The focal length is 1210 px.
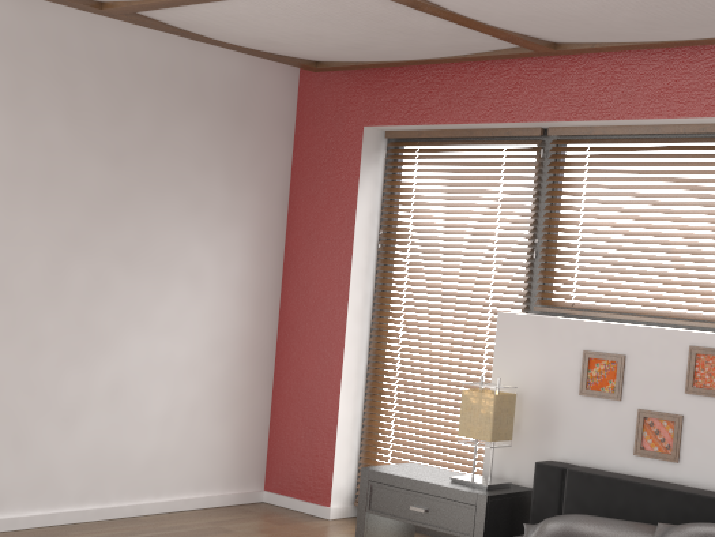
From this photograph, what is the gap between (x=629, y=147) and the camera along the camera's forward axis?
567 centimetres

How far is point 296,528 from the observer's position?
20.1 feet

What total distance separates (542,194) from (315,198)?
1.31 meters

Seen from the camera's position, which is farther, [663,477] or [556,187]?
[556,187]

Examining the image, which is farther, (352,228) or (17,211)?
(352,228)

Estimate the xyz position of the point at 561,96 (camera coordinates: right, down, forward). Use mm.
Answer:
(936, -791, 5702)

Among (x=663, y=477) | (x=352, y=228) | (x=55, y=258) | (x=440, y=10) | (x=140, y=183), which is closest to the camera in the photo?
(x=440, y=10)

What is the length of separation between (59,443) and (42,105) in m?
1.59

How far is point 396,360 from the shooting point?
6447 millimetres

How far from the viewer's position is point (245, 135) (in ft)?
21.3

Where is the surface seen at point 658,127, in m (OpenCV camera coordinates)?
(1.34, -0.63, 5.56)

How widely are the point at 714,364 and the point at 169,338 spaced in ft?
8.73

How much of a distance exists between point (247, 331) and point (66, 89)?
67.8 inches

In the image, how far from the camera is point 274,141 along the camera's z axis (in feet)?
21.8

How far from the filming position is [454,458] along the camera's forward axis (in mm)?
6175

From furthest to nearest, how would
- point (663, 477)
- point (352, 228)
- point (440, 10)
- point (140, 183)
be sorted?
point (352, 228), point (140, 183), point (663, 477), point (440, 10)

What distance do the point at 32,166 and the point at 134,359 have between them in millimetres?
1118

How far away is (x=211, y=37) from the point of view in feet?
18.6

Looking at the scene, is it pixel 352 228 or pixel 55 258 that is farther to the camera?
pixel 352 228

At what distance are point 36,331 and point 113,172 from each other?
2.86 feet

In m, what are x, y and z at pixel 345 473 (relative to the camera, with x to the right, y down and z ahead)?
(-0.07, 1.11, 6.51)

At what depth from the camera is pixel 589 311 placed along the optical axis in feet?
18.9

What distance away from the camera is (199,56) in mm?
6194
